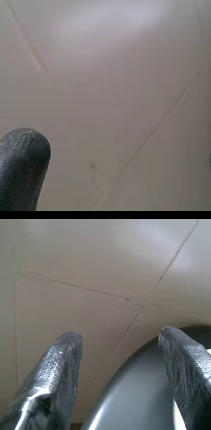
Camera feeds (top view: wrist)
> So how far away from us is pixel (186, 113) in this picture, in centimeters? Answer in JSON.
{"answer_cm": 33.6}
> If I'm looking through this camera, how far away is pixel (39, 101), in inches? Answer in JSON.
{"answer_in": 7.6}
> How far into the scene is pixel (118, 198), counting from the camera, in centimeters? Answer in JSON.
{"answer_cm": 25.9}
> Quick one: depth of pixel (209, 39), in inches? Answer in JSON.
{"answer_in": 14.1}
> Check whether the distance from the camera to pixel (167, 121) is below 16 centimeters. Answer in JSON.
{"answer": false}
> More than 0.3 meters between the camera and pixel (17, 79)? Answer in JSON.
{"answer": false}
